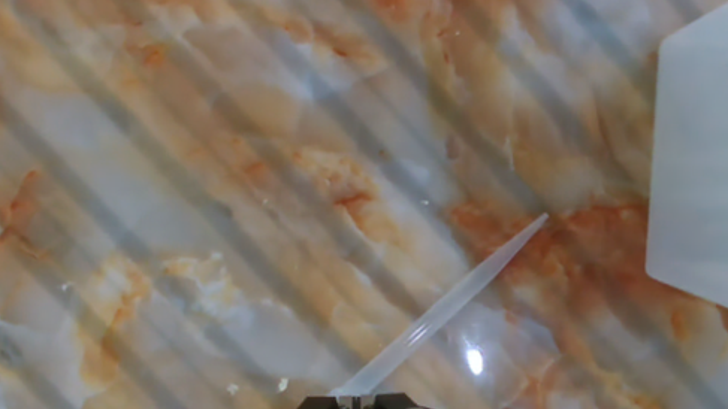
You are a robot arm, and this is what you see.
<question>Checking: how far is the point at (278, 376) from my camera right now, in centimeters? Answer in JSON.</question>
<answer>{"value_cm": 33.6}</answer>
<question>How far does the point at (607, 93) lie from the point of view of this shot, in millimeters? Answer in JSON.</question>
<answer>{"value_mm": 337}</answer>
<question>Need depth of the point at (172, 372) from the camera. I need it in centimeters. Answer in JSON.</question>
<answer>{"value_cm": 33.4}</answer>
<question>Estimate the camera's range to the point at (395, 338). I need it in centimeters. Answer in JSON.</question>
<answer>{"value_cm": 33.7}</answer>
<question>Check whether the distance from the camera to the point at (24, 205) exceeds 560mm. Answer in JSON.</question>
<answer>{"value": false}</answer>
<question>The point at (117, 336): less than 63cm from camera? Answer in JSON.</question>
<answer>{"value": true}</answer>
